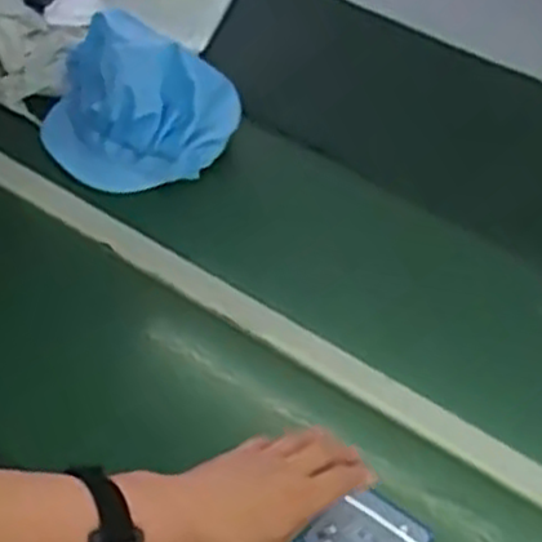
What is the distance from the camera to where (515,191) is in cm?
106.0

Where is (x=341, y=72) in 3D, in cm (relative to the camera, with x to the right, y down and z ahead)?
(11.1, -31.9, 151.5)

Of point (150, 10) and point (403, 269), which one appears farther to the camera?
point (150, 10)

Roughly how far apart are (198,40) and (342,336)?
1.573 ft

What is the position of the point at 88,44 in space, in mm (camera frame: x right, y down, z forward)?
(-226, -279, 1122)

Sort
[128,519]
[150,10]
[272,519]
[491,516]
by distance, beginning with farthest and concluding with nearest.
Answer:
[150,10] > [491,516] > [272,519] > [128,519]

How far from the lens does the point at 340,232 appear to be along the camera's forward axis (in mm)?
1086

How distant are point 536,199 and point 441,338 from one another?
194mm

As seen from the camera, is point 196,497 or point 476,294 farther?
point 476,294

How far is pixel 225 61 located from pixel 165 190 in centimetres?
33.4

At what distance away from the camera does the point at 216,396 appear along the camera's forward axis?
1179 mm

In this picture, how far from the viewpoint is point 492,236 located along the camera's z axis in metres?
1.076

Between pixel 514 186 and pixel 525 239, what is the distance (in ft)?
0.213

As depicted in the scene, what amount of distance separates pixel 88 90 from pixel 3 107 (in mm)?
124

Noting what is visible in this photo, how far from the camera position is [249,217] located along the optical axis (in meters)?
1.083

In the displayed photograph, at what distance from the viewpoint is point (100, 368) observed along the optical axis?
116.6cm

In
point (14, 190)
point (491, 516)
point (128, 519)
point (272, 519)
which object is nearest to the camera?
point (128, 519)

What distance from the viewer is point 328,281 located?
108.8cm

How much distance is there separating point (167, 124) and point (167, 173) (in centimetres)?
5.5

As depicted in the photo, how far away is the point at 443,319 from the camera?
111.2 cm

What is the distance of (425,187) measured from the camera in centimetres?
107.5

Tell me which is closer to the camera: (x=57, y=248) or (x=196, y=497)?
(x=196, y=497)

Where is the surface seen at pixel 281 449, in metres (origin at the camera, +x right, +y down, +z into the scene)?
(0.007, 0.123, 0.618)
